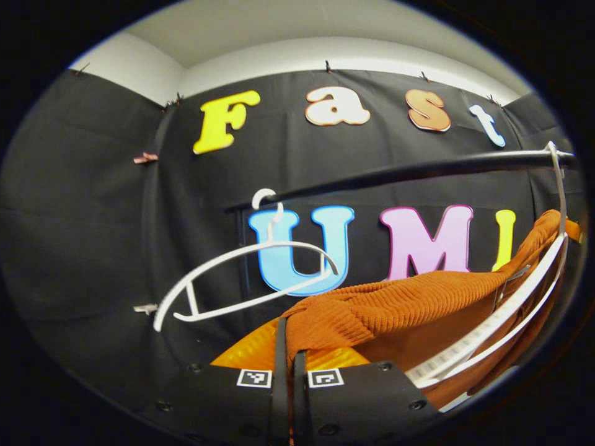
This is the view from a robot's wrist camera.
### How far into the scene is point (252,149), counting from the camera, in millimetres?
Roughly 645 millimetres.

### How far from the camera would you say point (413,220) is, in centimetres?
Roughly 52.9 centimetres.

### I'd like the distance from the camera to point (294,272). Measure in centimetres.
Point (294,272) sits about 57.1 centimetres away.

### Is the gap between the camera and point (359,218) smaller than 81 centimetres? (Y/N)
Y

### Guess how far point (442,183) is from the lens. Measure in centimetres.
52.5 centimetres or so.

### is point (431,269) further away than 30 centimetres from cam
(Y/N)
Y

